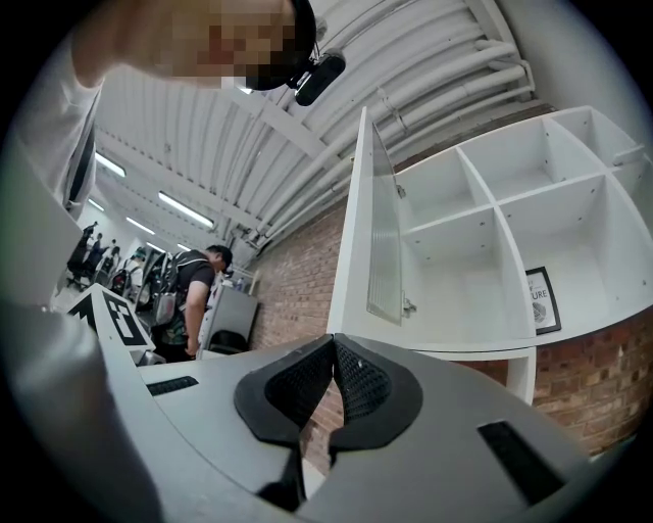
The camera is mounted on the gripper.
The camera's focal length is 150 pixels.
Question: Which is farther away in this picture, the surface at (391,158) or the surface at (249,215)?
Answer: the surface at (249,215)

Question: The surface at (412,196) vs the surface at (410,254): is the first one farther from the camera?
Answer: yes

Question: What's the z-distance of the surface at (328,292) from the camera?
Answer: 107.4 cm

